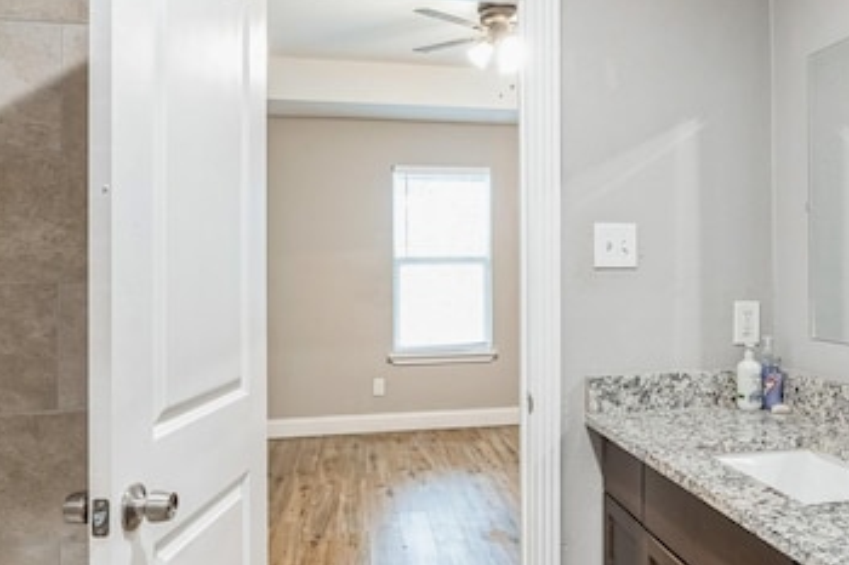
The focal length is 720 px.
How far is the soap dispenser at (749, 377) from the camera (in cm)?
197.8
